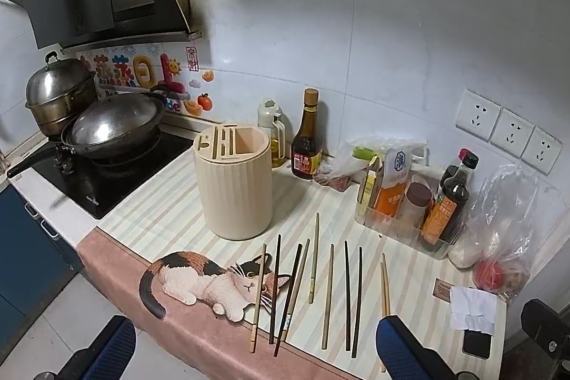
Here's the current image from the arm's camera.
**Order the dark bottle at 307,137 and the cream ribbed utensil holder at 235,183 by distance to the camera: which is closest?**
The cream ribbed utensil holder.

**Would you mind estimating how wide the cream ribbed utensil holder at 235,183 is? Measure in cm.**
14.4 cm.

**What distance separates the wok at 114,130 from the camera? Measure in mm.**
710 mm.

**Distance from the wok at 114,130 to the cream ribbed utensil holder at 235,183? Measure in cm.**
45.2 cm.

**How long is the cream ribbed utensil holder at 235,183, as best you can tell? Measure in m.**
0.243 m.

